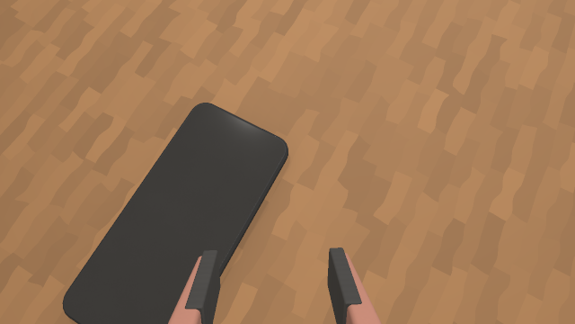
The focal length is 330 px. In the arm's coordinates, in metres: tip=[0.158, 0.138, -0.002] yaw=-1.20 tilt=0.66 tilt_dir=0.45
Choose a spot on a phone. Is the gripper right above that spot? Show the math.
Phone: at (178, 219)
Where the gripper would land if lowered straight down: (281, 268)
Gap right in the image ≈ -0.060 m
Gap up in the image ≈ 0.030 m
Image right, in the arm's axes = (cos(yaw), sin(yaw)) = (cos(-1.20), sin(-1.20)) = (0.362, -0.932)
Image up, in the arm's axes = (-sin(yaw), cos(yaw)) = (0.932, 0.362)
Move = gap right * image right + gap up * image up = -0.060 * (0.362, -0.932) + 0.030 * (0.932, 0.362) = (0.006, 0.067) m
Target = tip + move = (0.158, 0.138) + (0.006, 0.067) = (0.164, 0.205) m
Distance to move = sqrt(0.006^2 + 0.067^2) = 0.067 m
Lined up (within 0.02 m)? 0.067 >= 0.02, so no
